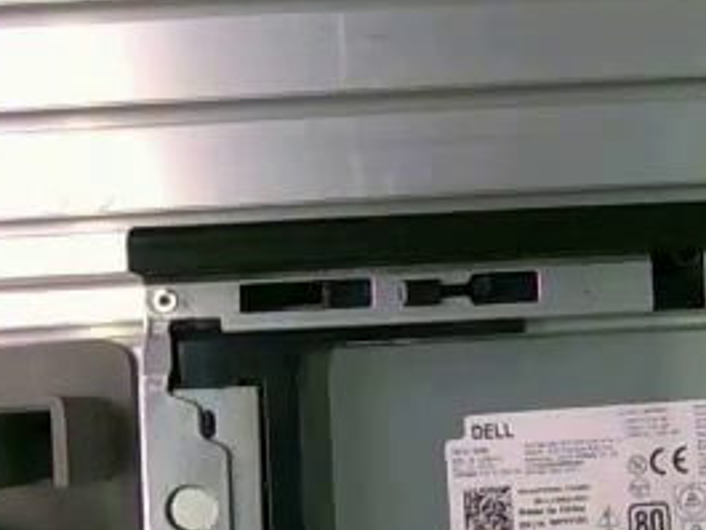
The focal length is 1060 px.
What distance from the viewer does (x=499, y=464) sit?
0.218 metres

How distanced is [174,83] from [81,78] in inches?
1.35

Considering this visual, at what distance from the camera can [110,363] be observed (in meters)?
0.388

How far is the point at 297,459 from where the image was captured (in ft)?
0.694

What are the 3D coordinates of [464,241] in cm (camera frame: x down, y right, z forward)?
(-0.5, 2.3, 21.4)

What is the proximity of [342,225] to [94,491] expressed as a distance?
8.11 inches

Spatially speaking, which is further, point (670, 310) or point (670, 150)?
point (670, 150)

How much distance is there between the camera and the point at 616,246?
21.2 cm

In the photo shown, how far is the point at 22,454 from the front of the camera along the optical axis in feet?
1.191

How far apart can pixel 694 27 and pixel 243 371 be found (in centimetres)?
25.3

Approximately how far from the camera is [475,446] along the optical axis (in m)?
0.218

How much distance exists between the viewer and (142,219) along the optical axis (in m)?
0.397

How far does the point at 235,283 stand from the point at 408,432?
0.047 meters

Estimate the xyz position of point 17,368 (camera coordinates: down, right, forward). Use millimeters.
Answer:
(38, -119, 390)

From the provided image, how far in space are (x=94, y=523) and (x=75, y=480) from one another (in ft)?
0.126

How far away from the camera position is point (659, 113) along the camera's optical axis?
385mm

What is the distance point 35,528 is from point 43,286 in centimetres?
8.7

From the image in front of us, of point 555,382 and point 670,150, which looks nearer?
point 555,382

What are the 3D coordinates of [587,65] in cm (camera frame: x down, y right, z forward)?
(-7.3, 8.7, 39.0)

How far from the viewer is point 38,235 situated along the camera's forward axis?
15.75 inches

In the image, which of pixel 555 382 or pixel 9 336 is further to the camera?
pixel 9 336
